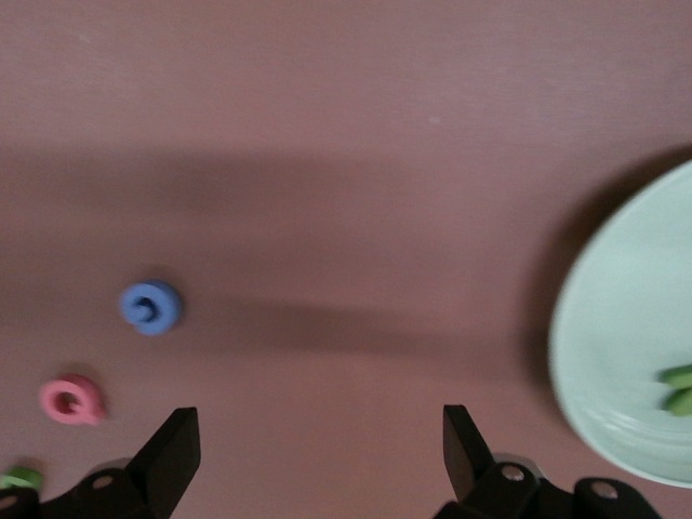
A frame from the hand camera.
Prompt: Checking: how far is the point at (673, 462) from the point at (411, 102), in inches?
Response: 10.2 in

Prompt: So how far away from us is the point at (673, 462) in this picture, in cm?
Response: 24.7 cm

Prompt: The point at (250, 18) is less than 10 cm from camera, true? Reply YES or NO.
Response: NO

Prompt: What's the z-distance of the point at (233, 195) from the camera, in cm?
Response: 22.9 cm

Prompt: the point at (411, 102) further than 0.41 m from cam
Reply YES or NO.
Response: NO

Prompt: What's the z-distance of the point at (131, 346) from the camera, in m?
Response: 0.259 m

